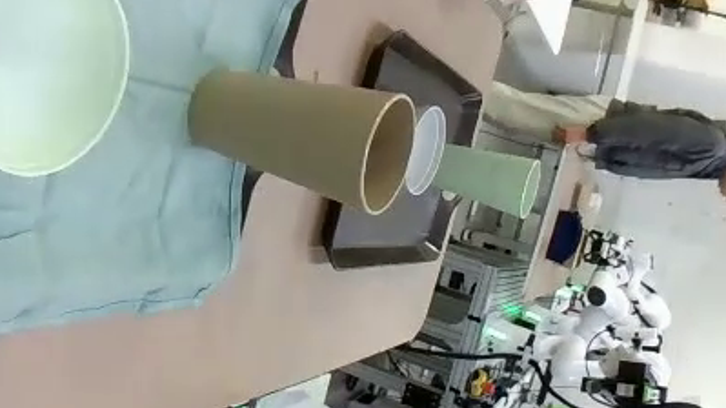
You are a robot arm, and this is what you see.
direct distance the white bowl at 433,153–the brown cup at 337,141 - 17.6 in.
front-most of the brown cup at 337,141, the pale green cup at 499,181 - The brown cup.
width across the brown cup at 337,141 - 2.8 in.
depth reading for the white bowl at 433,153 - 34.3 in.
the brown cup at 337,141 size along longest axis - 6.8 in.
